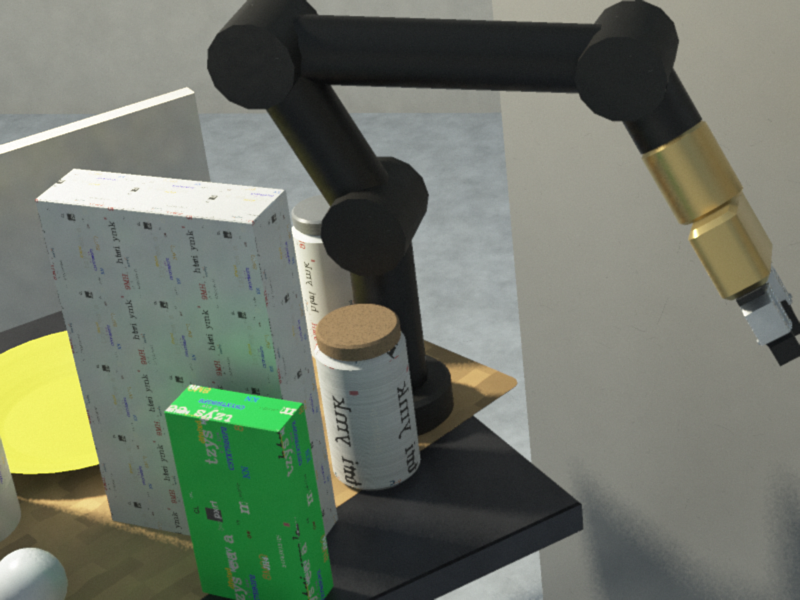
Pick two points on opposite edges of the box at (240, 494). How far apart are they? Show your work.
Physical span ≈ 10.3 cm
Opposite edges: (184, 504), (316, 482)
Span in pixels = √((316 − 184)² + (504 − 482)²) = 134 px
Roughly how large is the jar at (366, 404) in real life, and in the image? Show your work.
Physical span ≈ 15.2 cm
Opposite edges: (355, 305), (377, 489)
Span in pixels = √((377 − 355)² + (489 − 305)²) = 185 px
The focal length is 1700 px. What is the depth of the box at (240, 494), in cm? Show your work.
Depth = focal length × physical span ÷ span in pixels = 1700 × 10.3 ÷ 134 = 130.7 cm
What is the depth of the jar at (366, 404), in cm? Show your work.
Depth = focal length × physical span ÷ span in pixels = 1700 × 15.2 ÷ 185 = 139.7 cm
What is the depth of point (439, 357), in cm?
156.7
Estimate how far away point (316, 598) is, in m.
1.272
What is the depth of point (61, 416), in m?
1.542
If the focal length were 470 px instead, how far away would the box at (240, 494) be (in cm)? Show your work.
Depth = focal length × physical span ÷ span in pixels = 470 × 10.3 ÷ 134 = 36.1 cm
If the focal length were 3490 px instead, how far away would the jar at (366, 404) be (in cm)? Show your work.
Depth = focal length × physical span ÷ span in pixels = 3490 × 15.2 ÷ 185 = 286.7 cm
